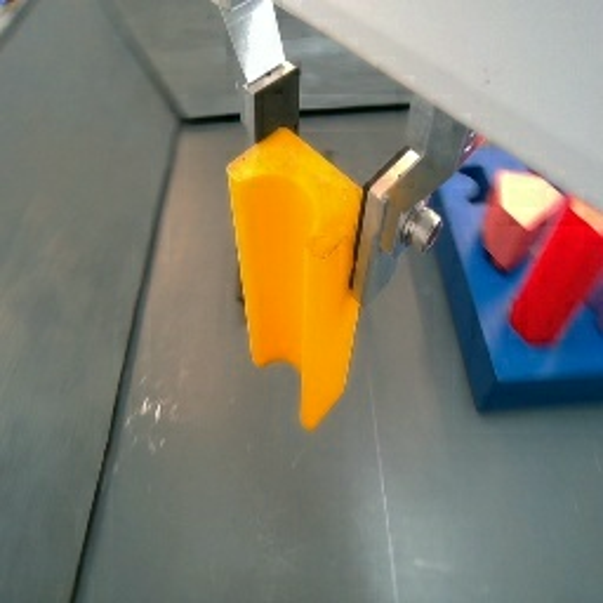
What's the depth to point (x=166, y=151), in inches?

21.0 inches

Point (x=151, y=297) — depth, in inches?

16.7 inches

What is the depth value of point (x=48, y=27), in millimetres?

463 millimetres

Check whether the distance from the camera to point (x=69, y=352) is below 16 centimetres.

no

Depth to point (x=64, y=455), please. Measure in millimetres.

310 millimetres

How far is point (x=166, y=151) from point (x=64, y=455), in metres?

0.344 metres

